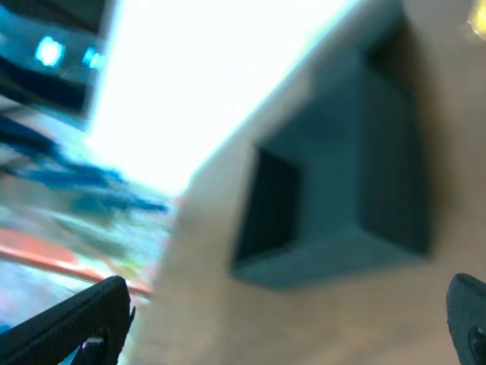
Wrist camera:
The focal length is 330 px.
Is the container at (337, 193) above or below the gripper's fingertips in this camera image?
In the camera image, the container at (337, 193) is above the gripper's fingertips.
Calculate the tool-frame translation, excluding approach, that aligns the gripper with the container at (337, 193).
The alignment correction needed for the container at (337, 193) in the gripper's frame is 58 millimetres to the right and 91 millimetres down.
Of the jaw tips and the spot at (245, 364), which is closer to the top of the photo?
The jaw tips are closer to the top edge than the spot at (245, 364).
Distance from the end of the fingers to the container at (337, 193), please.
The container at (337, 193) lies roughly 276 millimetres from the fingertips.
